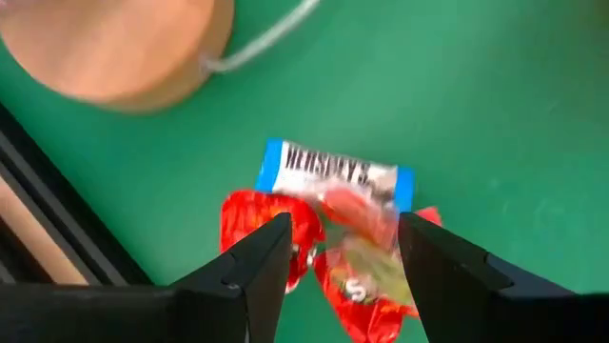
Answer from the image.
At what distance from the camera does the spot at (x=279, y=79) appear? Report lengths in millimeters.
198 mm.

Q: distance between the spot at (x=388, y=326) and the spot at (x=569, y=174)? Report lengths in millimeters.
143 mm.

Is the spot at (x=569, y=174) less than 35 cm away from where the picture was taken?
Yes.

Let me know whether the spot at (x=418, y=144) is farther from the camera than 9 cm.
Yes.

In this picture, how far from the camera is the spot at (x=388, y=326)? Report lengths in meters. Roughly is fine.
0.16 m.

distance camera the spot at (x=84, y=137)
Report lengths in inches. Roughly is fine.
8 in.

